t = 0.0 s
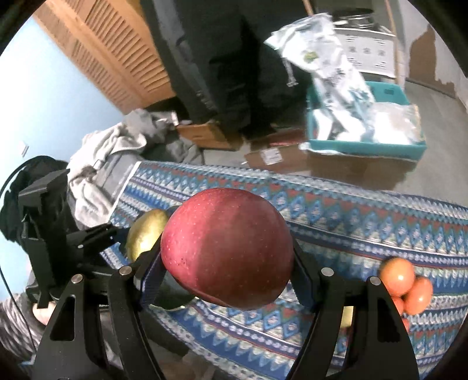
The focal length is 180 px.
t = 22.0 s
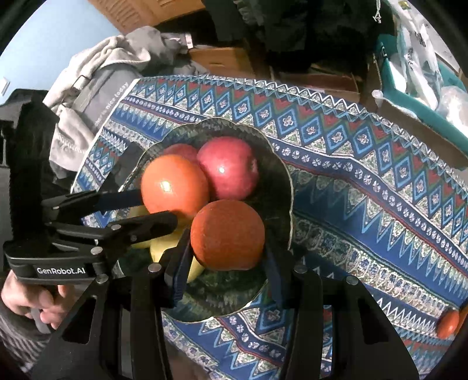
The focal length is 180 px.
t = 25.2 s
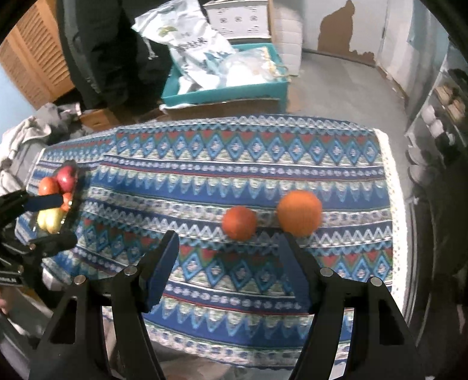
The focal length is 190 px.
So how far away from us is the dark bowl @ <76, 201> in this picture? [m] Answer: around 0.316 m
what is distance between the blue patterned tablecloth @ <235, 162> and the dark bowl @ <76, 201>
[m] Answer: around 0.379 m
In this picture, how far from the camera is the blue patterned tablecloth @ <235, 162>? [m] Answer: around 0.314 m
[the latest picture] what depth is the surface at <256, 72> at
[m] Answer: around 0.436 m
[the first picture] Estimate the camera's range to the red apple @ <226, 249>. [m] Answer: around 0.073 m
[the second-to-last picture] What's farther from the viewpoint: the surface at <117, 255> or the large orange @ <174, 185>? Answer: the large orange @ <174, 185>
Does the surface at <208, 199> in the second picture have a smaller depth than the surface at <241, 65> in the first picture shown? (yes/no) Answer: yes
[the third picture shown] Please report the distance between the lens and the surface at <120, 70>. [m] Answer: around 0.460 m
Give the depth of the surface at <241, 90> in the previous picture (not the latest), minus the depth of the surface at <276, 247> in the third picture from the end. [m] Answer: 0.174 m
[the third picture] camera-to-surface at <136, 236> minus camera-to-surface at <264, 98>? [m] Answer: around -0.170 m
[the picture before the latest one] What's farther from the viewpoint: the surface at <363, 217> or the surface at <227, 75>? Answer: the surface at <227, 75>
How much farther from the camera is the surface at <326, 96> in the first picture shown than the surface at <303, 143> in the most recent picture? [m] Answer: 0.073 m
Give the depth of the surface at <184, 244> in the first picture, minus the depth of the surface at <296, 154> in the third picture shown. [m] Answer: -0.225 m
